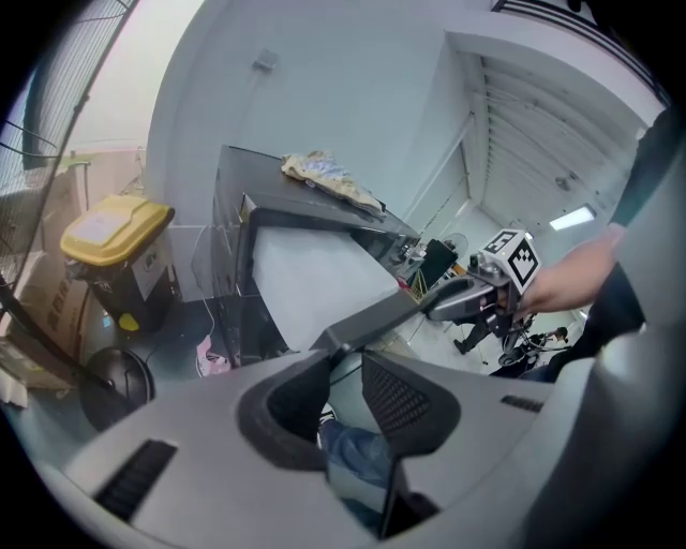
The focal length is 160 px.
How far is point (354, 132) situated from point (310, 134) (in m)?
0.300

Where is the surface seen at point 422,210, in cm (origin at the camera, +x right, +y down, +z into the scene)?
(148.0, -116.3, 270.5)

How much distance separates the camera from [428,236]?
13.352ft

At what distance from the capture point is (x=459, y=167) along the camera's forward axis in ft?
7.596

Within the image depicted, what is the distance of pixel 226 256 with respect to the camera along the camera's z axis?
0.896ft

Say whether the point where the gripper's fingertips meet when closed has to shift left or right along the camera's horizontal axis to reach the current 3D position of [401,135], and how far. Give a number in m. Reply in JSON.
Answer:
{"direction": "right", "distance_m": 0.449}

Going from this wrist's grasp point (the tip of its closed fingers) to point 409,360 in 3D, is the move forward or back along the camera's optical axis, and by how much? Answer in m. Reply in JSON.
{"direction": "back", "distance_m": 0.021}

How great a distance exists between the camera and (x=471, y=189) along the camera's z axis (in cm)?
336.6

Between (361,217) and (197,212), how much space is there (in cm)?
84.1

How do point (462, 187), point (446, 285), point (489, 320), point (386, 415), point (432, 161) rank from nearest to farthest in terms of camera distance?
1. point (386, 415)
2. point (489, 320)
3. point (446, 285)
4. point (432, 161)
5. point (462, 187)

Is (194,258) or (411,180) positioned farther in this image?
(411,180)

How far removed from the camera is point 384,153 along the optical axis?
1061 mm

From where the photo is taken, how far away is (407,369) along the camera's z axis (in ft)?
0.252

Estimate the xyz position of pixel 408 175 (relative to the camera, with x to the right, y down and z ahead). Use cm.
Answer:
(67.3, -100.3, 143.4)

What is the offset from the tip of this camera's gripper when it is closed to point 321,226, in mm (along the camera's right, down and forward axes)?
(-39, -119, 112)

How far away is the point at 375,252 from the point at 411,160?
1.473m

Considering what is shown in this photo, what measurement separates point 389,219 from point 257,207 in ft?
1.375

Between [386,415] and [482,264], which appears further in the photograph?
[482,264]

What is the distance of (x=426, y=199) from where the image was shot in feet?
8.141

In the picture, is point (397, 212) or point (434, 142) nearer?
point (434, 142)

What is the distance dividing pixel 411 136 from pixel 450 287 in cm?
147.1

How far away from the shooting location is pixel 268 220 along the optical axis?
171mm

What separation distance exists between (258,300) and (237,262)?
0.243ft

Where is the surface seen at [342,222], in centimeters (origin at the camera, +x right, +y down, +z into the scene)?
(-0.1, -7.8, 24.2)

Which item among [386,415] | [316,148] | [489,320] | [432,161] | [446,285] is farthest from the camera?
[432,161]

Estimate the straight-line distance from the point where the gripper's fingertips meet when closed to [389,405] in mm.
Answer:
46

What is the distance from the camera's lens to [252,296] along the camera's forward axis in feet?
0.759
